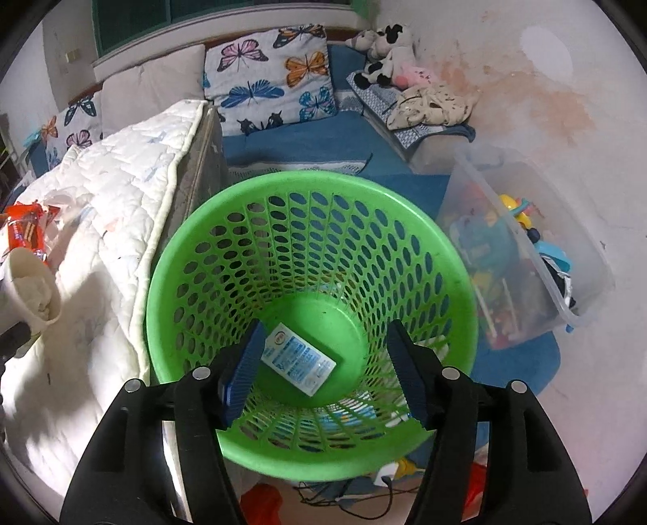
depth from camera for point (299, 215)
28.4 cm
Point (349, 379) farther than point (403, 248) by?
9.9 cm
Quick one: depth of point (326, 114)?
101.3 cm
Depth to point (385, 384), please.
26.0 cm
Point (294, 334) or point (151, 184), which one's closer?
Point (151, 184)
